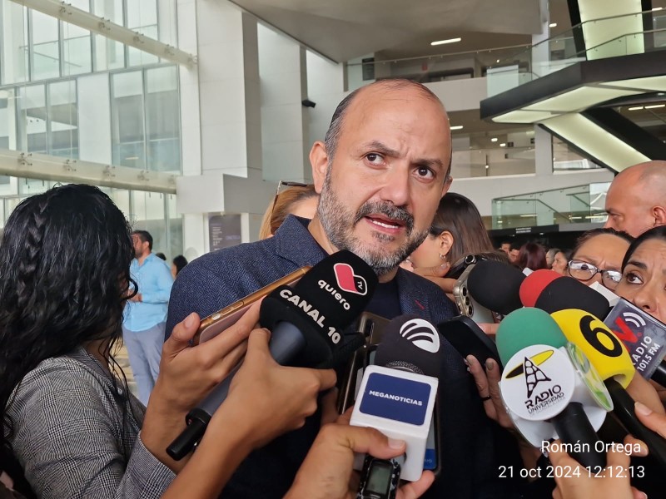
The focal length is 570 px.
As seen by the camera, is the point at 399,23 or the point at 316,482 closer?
the point at 316,482

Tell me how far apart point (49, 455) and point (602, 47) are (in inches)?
445

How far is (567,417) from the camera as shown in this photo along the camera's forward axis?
800 mm

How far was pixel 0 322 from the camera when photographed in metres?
1.42

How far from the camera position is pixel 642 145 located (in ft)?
41.5

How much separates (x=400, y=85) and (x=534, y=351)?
31.1 inches

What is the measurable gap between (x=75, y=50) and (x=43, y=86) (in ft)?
4.18

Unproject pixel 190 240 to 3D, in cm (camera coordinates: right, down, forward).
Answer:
(-320, -20, 1286)

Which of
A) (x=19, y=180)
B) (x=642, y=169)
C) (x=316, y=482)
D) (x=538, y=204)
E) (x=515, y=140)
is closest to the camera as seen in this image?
(x=316, y=482)

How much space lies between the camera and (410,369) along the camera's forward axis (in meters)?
0.91

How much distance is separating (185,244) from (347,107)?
11.9m

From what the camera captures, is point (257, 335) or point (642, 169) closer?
point (257, 335)

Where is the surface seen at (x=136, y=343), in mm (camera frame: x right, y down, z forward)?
(-1787, 858, 5215)

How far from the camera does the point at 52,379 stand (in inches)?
51.4

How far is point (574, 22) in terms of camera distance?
12750 mm

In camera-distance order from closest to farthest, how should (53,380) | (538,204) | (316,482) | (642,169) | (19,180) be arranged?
(316,482) → (53,380) → (642,169) → (19,180) → (538,204)

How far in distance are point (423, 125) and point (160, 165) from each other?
12120 mm

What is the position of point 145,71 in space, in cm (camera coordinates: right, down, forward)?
(-395, -374, 1209)

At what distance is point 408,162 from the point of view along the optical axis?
51.6 inches

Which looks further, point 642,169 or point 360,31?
point 360,31

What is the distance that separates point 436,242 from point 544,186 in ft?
45.4

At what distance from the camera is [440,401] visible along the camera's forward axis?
4.55ft

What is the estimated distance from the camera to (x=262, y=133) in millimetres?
16125
